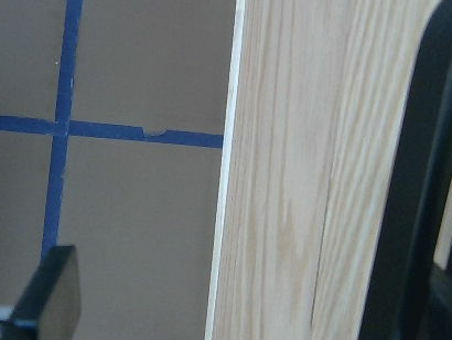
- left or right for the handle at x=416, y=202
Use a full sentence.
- The lateral correction needed for the handle at x=416, y=202 is to the right.
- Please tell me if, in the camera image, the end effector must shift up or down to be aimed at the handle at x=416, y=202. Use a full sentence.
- To point right at the handle at x=416, y=202, the image-frame shift for the gripper is up.
